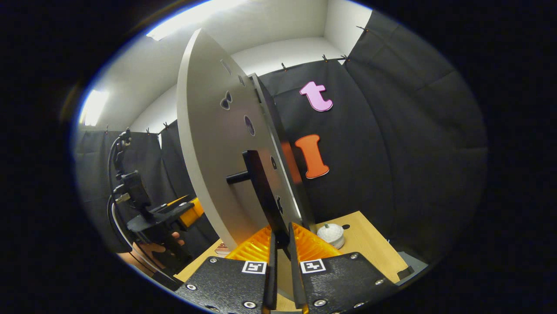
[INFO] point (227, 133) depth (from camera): 13.4 cm
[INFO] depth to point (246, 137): 18.6 cm
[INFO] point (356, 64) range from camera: 61.2 cm
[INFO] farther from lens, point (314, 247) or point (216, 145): Point (216, 145)
